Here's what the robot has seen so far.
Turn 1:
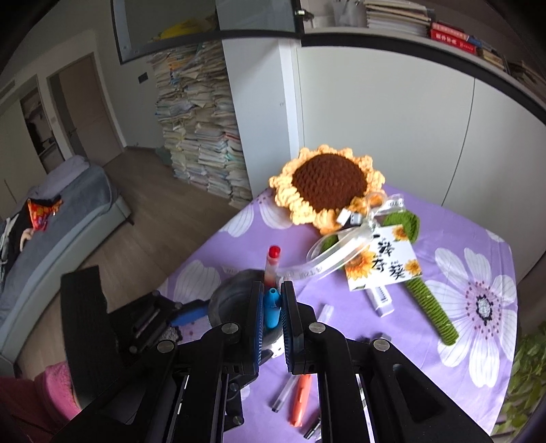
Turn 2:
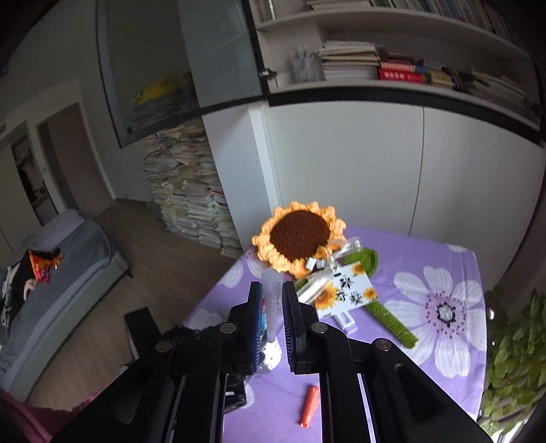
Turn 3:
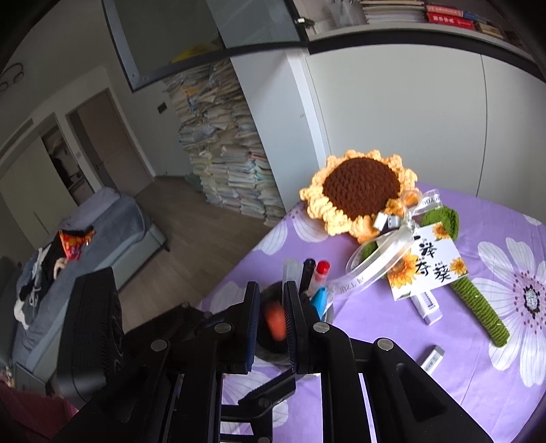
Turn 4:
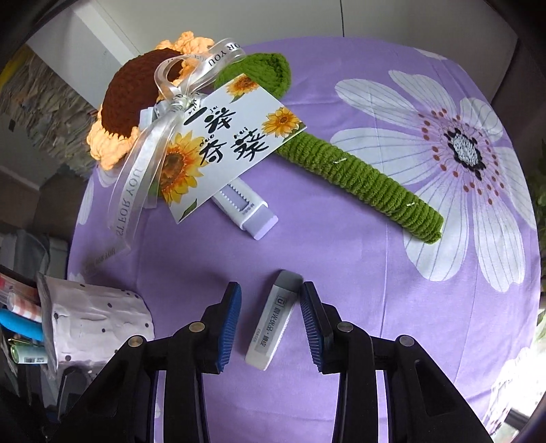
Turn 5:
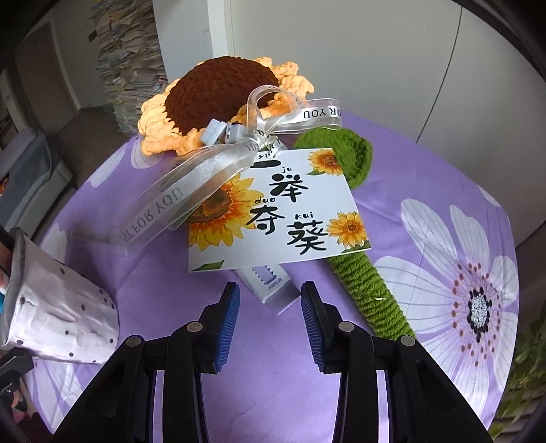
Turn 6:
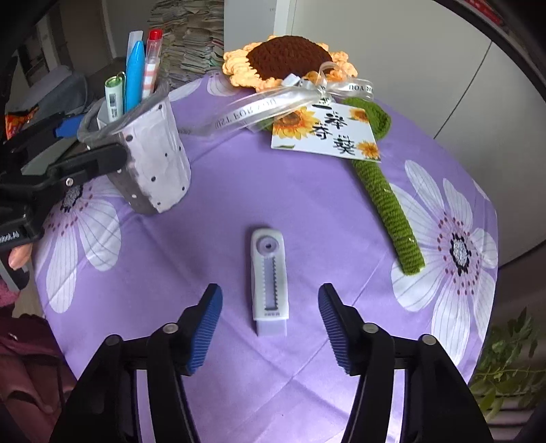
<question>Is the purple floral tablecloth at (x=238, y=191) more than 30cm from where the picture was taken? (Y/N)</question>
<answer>N</answer>
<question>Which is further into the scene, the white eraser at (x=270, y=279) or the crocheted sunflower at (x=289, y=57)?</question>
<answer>The crocheted sunflower</answer>
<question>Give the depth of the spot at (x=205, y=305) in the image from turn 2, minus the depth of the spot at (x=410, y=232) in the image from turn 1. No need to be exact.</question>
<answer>11cm</answer>
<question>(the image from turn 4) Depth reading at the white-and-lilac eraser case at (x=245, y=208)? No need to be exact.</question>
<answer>14cm</answer>
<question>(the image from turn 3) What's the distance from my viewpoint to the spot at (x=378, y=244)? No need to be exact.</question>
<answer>24cm</answer>
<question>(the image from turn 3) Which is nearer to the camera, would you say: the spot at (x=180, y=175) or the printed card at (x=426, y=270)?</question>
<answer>The printed card at (x=426, y=270)</answer>
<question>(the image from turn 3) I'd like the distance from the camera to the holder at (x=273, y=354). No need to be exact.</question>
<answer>13cm</answer>
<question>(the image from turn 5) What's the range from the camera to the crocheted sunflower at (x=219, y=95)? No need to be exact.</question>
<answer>16cm</answer>
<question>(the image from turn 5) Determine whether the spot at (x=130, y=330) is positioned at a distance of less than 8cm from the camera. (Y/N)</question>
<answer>N</answer>
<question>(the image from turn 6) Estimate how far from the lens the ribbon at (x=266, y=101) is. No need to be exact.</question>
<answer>17cm</answer>
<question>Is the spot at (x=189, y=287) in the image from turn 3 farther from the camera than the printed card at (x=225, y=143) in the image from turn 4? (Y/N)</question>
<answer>Y</answer>
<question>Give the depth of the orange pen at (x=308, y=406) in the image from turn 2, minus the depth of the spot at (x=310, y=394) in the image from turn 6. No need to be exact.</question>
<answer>10cm</answer>
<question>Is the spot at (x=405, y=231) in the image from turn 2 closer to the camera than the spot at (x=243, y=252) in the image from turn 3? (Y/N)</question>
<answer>Y</answer>
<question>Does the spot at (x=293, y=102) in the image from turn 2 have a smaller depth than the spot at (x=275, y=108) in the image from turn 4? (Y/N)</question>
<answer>N</answer>
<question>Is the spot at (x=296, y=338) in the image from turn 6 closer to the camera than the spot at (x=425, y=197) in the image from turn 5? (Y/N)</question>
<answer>Y</answer>
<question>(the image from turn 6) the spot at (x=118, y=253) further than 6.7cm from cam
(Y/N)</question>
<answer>Y</answer>
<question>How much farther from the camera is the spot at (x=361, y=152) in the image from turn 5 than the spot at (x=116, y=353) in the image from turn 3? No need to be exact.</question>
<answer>11cm</answer>
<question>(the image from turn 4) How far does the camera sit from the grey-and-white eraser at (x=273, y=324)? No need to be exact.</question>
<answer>12cm</answer>
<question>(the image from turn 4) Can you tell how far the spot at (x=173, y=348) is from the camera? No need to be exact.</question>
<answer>6cm</answer>
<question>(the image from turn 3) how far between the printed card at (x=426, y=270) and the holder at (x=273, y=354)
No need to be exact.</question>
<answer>20cm</answer>
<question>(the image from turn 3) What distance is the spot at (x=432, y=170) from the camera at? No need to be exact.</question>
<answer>47cm</answer>
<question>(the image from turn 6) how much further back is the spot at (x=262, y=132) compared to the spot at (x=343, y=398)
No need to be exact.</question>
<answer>10cm</answer>
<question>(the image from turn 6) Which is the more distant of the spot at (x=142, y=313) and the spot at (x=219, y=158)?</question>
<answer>The spot at (x=219, y=158)</answer>
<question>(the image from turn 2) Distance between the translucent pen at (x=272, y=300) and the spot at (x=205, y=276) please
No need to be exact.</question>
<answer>119cm</answer>
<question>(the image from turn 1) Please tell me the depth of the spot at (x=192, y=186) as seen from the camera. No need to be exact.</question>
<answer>149cm</answer>
